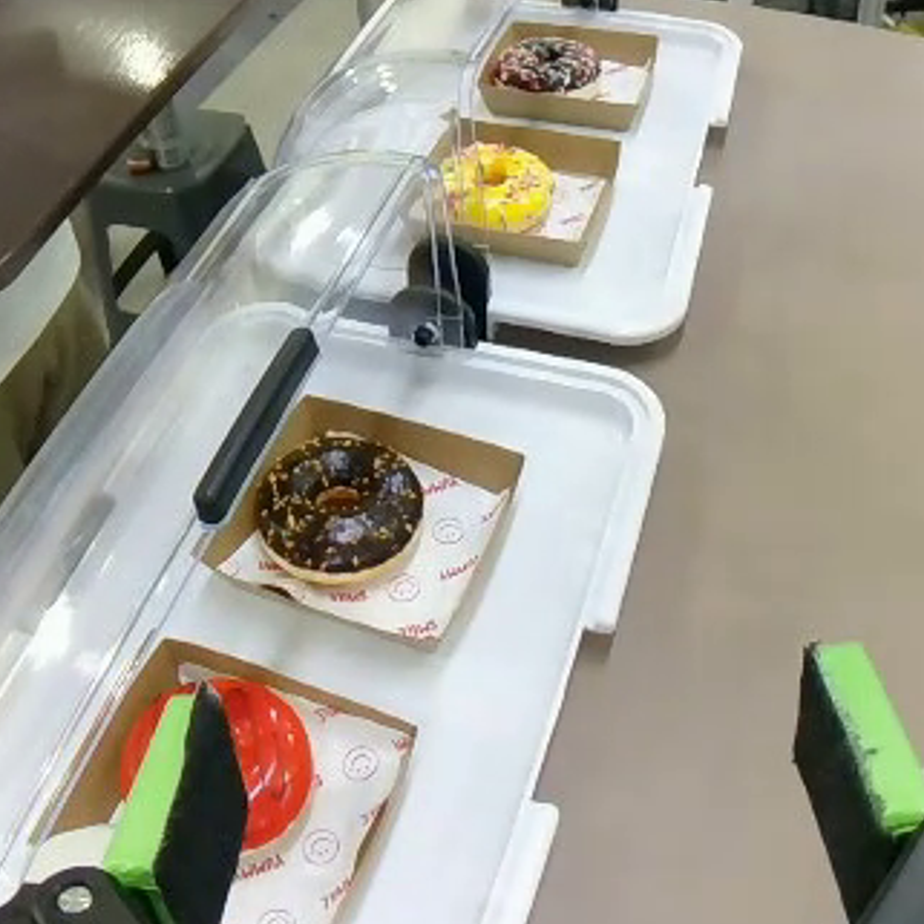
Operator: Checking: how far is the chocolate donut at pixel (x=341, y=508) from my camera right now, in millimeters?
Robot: 562
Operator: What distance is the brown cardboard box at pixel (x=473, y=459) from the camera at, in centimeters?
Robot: 59.4
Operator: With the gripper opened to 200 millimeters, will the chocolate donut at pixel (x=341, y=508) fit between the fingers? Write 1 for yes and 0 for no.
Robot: 1
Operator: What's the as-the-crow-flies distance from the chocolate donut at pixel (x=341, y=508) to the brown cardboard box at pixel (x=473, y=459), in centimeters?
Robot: 8.3
